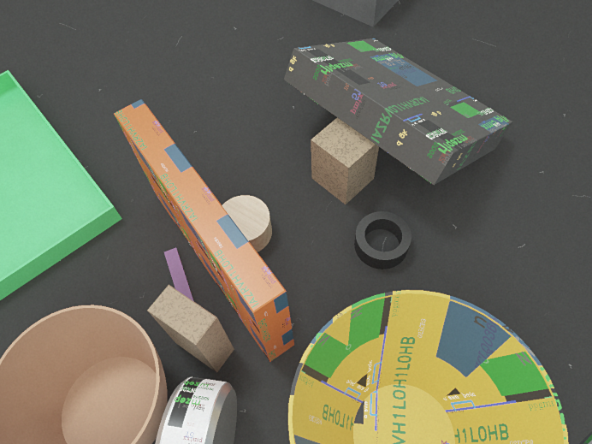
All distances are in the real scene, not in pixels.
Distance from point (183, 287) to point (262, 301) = 6.0 inches
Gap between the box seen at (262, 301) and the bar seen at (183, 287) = 0.5 inches
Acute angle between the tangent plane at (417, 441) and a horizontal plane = 0°
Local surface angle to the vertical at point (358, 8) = 0°
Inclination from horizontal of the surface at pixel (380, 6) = 90°
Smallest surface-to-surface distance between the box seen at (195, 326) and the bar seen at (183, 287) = 0.4 inches
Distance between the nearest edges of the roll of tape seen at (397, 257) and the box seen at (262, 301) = 3.6 inches
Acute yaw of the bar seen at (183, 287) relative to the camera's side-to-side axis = 68°
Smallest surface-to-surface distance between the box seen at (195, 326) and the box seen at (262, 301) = 0.7 inches
